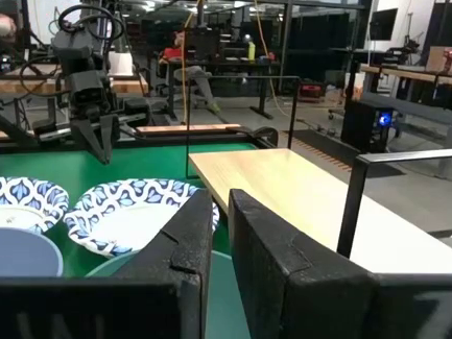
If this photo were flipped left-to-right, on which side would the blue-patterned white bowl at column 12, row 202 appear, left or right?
right
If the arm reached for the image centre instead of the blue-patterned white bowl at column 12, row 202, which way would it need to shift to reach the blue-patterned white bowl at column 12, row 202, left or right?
left
